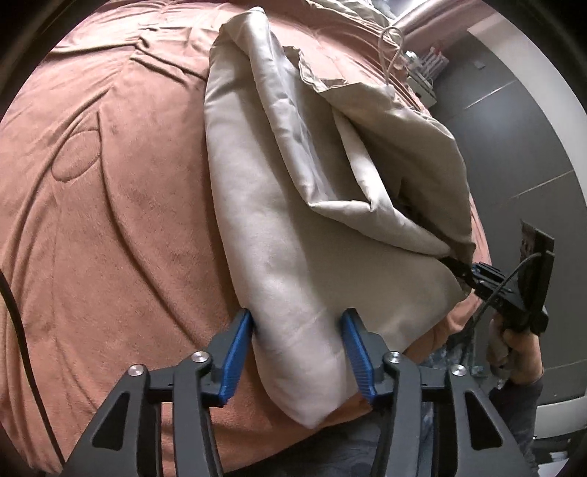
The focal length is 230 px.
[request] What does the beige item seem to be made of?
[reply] Soft woven fabric
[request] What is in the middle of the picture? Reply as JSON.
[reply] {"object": "crumpled beige garment or cloth"}
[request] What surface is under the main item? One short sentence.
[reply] It is lying on a wrinkled, reddish-pink cloth.
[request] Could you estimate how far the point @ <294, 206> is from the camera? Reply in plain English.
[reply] The point @ <294, 206> appears at a camera distance of 5.1 inches.
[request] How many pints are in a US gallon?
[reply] Eight pints
